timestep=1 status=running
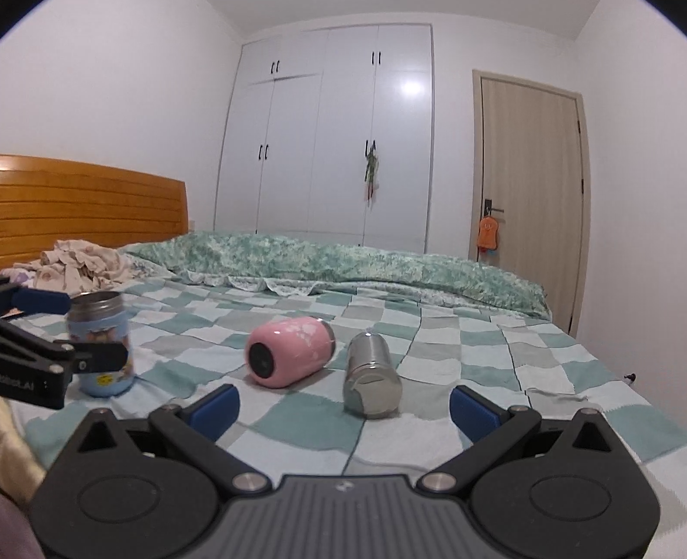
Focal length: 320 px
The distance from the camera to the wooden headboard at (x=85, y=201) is 49.9 inches.
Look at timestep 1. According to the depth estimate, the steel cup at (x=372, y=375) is 13.0 inches from the camera.
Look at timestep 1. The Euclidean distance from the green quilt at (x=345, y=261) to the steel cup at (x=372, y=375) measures 32.3 inches.
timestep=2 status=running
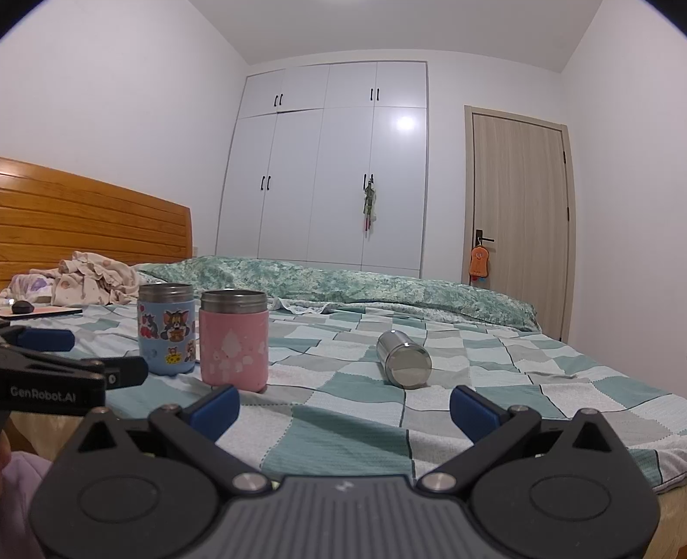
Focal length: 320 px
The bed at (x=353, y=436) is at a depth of 9.0 inches.
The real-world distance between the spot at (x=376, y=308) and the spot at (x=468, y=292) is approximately 14.9 inches.
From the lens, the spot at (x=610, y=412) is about 10.7 inches away.
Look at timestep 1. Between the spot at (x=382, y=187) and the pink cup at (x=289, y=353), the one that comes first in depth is the pink cup at (x=289, y=353).
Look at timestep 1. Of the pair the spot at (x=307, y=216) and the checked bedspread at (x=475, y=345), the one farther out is the spot at (x=307, y=216).
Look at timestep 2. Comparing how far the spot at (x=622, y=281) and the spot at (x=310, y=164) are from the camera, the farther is the spot at (x=310, y=164).
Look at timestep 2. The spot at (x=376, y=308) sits 43.6 inches from the camera.
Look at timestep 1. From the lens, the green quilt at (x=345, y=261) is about 44.7 inches away.
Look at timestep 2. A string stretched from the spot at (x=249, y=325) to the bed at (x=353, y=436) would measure 6.5 inches.
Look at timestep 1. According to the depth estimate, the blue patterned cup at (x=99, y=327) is 10.9 inches from the camera.
